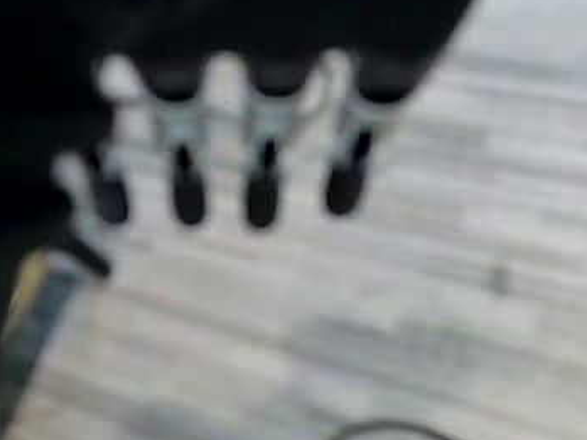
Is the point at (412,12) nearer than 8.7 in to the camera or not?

yes

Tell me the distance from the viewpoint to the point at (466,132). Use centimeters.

It's about 74.1 cm away.

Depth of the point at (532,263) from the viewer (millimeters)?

648 mm or so.

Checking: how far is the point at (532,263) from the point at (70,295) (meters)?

It's about 0.583 m.

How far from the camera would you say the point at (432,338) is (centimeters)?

The point at (432,338) sits about 61.7 cm away.

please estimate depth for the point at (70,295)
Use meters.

I'd estimate 0.697 m.

